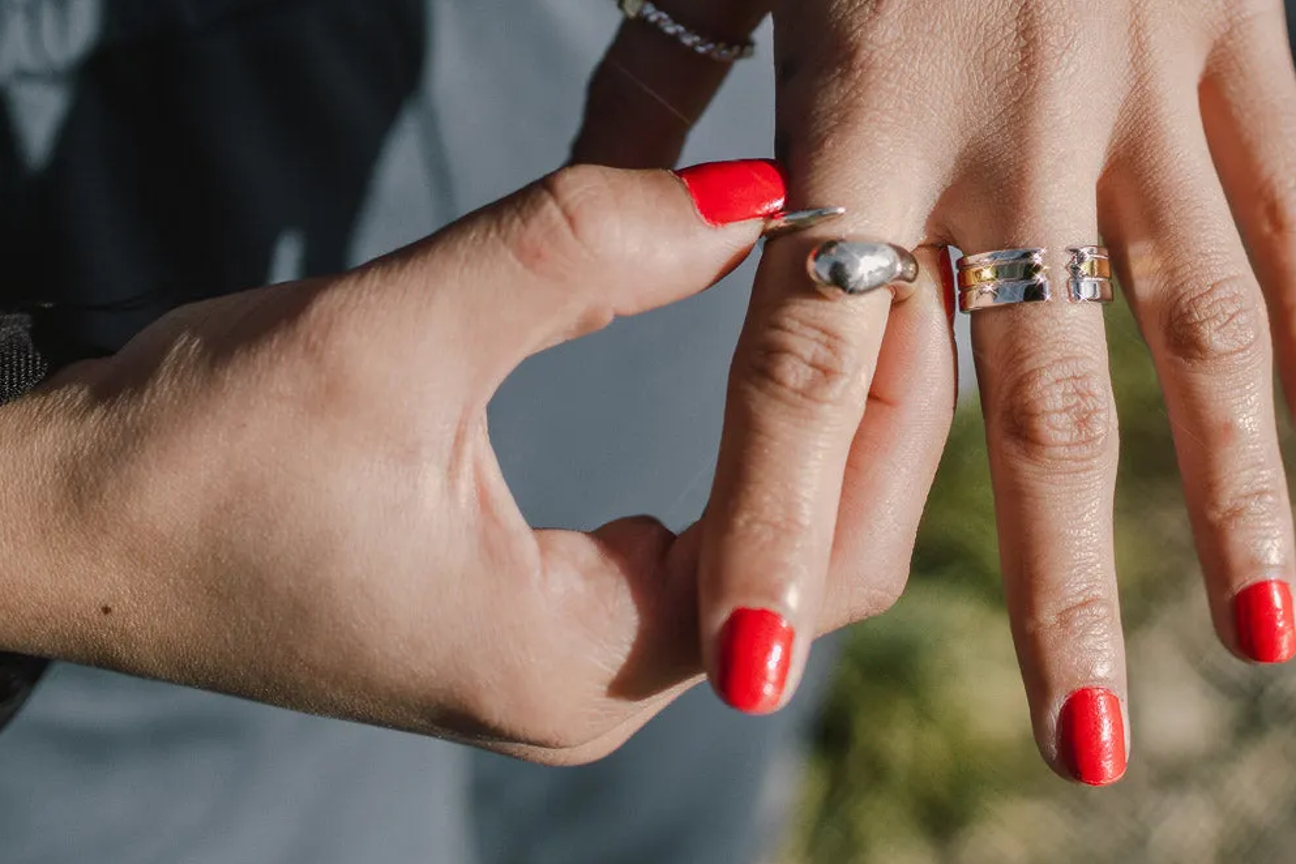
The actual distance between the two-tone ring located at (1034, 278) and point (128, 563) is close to 4.7 in.
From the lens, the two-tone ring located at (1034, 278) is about 11.3 in away.
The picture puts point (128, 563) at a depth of 10.1 in.
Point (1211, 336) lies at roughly 11.7 in from the camera.
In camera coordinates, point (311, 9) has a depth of 12.4 in.
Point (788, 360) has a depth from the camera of 10.8 in.
